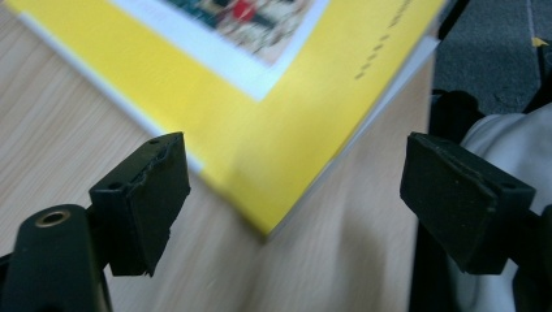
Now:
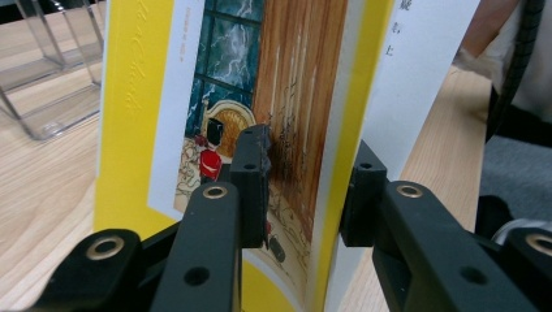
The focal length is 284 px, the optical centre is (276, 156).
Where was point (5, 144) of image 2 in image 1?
out of view
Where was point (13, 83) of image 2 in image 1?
out of view
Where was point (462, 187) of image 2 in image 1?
[406, 117]
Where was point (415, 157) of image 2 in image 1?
hidden
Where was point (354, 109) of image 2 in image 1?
moved
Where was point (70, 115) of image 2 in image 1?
out of view
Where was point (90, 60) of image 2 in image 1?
out of view
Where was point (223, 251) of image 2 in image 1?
on the gripper
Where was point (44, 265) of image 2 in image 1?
out of view
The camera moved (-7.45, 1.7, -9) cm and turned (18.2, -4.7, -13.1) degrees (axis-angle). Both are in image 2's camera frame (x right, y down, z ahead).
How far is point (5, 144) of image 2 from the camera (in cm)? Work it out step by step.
In image 1: out of view, so can't triangulate
Estimated depth ≈ 22.5 cm
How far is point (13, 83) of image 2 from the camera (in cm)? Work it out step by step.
In image 1: out of view, so can't triangulate
Estimated depth ≈ 28.6 cm
